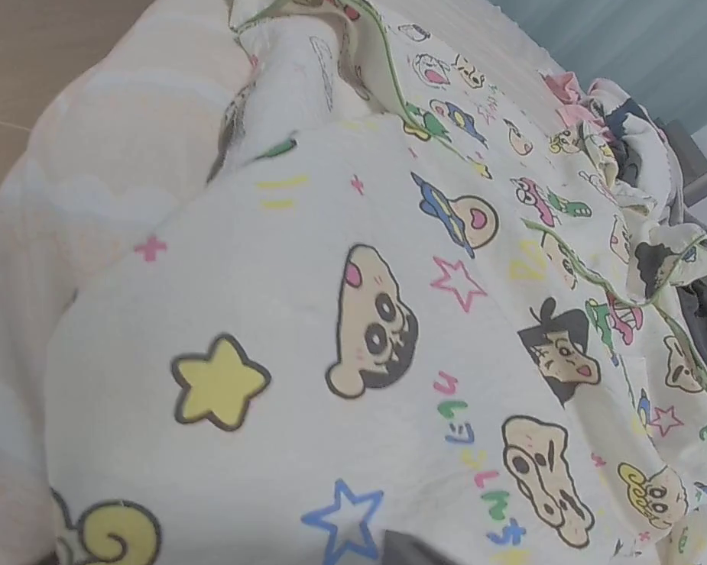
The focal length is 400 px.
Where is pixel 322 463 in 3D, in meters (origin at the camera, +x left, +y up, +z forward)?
(0.006, -0.044, 0.091)

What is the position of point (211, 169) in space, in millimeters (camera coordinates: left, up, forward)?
(50, 43, 138)

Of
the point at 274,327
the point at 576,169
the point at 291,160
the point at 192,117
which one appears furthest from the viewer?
the point at 576,169

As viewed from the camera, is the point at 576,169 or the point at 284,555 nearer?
the point at 284,555

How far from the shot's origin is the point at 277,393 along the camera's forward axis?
3.59 inches

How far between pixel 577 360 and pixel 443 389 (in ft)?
0.338

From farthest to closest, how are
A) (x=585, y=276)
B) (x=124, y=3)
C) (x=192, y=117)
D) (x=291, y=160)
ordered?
(x=124, y=3)
(x=585, y=276)
(x=192, y=117)
(x=291, y=160)

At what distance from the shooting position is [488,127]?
0.342 metres

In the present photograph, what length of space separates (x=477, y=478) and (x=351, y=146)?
12.6cm

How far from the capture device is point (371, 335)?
4.67 inches

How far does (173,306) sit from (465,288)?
0.379 feet

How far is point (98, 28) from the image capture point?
2.469 ft

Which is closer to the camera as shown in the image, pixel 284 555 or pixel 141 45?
pixel 284 555

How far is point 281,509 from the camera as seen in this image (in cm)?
7.9

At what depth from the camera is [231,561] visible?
0.069 m

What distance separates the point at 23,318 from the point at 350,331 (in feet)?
0.307

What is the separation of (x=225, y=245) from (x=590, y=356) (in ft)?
0.587

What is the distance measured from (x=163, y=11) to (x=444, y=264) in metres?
0.221

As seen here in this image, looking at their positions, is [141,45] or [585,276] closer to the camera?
[141,45]

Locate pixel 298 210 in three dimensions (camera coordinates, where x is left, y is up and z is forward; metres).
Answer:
(0.016, 0.022, 0.118)

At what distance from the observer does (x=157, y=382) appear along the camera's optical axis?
0.079 meters

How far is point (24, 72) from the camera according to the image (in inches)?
22.70

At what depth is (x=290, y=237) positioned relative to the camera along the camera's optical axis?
4.41 inches
